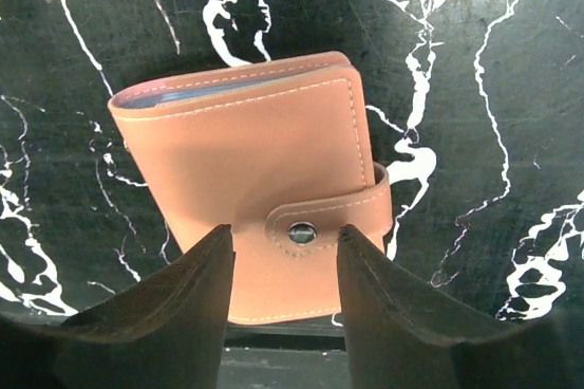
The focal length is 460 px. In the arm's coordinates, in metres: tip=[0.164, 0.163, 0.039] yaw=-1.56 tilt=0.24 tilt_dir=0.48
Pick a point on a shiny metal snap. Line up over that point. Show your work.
Shiny metal snap: pixel (302, 230)
Where the gripper would land: (284, 227)
Offset right in the image ≈ 0.006 m
Offset up in the image ≈ -0.001 m
Image right, in the arm's axes = (cos(yaw), sin(yaw)) = (cos(-1.56), sin(-1.56)) = (0.011, -1.000)
Image up, in the arm's axes = (-sin(yaw), cos(yaw)) = (1.000, 0.011)
Move = offset right · image right + offset up · image up = 0.006 · (0.011, -1.000) + (-0.001) · (1.000, 0.011) = (-0.001, -0.006) m
Target = tip + move = (0.164, 0.163) + (-0.001, -0.006) = (0.163, 0.157) m
Distance to move = √((-0.001)² + (-0.006)²) = 0.006 m
Lined up before the move (within 0.02 m)? 0.006 < 0.02, so yes
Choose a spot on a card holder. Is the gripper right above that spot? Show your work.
Card holder: pixel (247, 161)
Where the gripper would land: (284, 227)
Offset right in the image ≈ -0.012 m
Offset up in the image ≈ 0.025 m
Image right, in the arm's axes = (cos(yaw), sin(yaw)) = (cos(-1.56), sin(-1.56)) = (0.011, -1.000)
Image up, in the arm's axes = (-sin(yaw), cos(yaw)) = (1.000, 0.011)
Move = offset right · image right + offset up · image up = -0.012 · (0.011, -1.000) + 0.025 · (1.000, 0.011) = (0.025, 0.012) m
Target = tip + move = (0.164, 0.163) + (0.025, 0.012) = (0.189, 0.175) m
Distance to move = √(0.025² + 0.012²) = 0.028 m
Lined up (within 0.02 m)? 0.028 ≥ 0.02, so no
